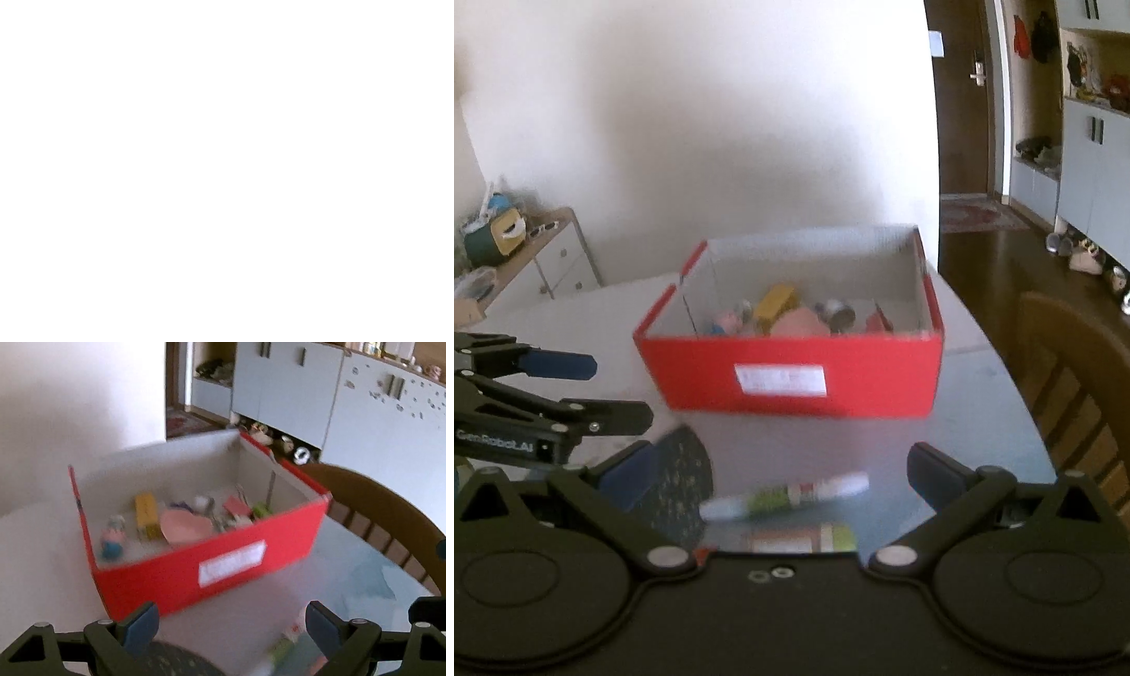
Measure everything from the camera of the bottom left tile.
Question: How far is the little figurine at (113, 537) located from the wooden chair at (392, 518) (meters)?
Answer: Around 0.500 m

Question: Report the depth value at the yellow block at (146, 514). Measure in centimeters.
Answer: Around 39.4 cm

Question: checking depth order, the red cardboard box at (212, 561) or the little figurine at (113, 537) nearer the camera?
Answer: The red cardboard box

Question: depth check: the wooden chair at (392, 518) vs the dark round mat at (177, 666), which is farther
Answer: The wooden chair

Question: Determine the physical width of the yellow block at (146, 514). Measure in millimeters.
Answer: Around 34 mm

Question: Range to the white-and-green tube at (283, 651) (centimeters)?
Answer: Around 28.2 cm

